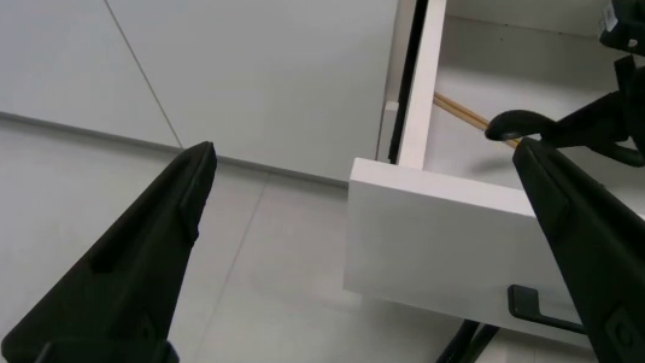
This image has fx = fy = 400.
In the comparison between the surface at 470,139 and the surface at 264,91, the closer to the camera is the surface at 470,139.
Measured from the camera, the surface at 511,302 is thirty-one centimetres away.
Depth-wise, of the surface at 259,89 and the surface at 78,151, the nearer is the surface at 259,89.
The straight-line distance between the surface at 259,89 and the surface at 78,151 is sixty-four centimetres.
Along the camera's viewing axis, the surface at 326,204 is eighty-six centimetres out.
Along the camera's viewing axis, the surface at 286,97 is sixty centimetres out.
